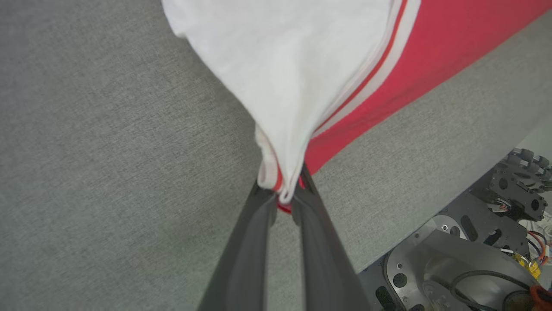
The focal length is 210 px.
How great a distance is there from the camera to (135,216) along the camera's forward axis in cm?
13.0

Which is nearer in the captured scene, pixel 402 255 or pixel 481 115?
pixel 481 115

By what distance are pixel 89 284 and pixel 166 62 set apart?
0.15 m

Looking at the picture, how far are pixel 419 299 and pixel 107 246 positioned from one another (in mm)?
493

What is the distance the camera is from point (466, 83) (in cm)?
17.3

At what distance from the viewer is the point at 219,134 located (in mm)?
137

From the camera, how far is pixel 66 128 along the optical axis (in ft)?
0.40

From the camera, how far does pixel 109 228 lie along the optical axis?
12.8cm

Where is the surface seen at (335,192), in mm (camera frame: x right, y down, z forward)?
(44, 34, 155)

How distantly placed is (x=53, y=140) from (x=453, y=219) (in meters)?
0.59

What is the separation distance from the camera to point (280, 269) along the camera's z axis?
152 mm

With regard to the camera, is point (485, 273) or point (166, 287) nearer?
point (166, 287)

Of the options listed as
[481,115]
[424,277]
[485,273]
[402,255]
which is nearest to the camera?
[481,115]

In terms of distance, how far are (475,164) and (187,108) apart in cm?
24.8

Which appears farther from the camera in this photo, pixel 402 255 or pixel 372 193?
pixel 402 255

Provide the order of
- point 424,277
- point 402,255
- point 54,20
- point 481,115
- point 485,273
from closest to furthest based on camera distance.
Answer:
point 54,20, point 481,115, point 485,273, point 424,277, point 402,255

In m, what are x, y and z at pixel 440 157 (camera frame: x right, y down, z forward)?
(0.138, 0.008, 0.174)

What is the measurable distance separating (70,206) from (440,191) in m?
0.28

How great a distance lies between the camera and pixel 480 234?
0.41 metres

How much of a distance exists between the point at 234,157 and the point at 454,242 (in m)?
0.43

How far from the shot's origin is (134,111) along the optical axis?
0.422ft

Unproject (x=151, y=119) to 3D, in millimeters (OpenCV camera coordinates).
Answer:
(-78, -18, 130)

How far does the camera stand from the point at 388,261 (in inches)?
15.22
